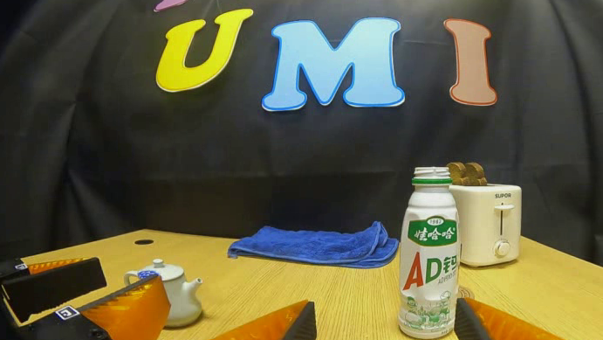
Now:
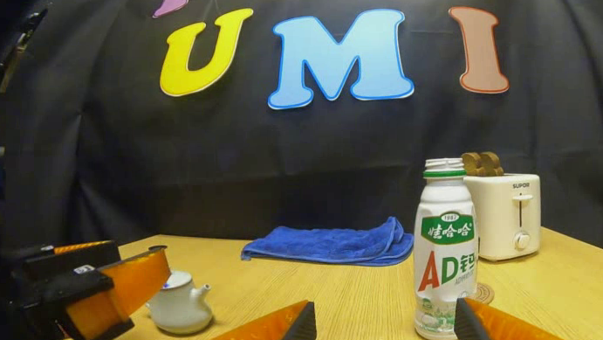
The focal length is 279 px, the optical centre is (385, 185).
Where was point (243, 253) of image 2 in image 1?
[230, 251]
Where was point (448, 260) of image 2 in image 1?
[432, 261]
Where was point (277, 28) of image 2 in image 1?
[275, 30]
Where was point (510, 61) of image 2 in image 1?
[499, 75]
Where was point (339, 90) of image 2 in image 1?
[332, 95]
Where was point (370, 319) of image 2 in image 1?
[355, 317]
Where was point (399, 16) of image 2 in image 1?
[395, 25]
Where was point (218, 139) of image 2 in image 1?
[210, 137]
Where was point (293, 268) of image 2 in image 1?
[280, 267]
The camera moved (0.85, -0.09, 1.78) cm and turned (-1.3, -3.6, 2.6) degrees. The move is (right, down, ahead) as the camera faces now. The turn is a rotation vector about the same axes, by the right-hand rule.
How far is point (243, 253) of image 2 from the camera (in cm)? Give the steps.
Match in image 1: (230, 251)
Lens distortion: too large to triangulate
Estimated depth ≈ 51.0 cm
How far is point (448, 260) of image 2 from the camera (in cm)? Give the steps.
Match in image 1: (432, 261)
Lens distortion: too large to triangulate
Estimated depth ≈ 21.4 cm
